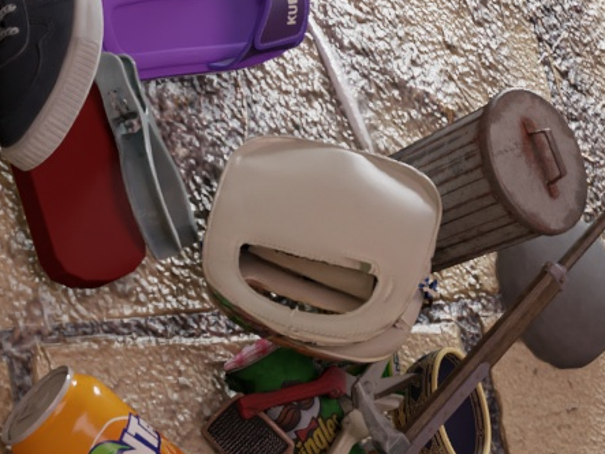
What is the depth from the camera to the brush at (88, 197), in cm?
94.5
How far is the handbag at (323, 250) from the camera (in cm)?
100.6
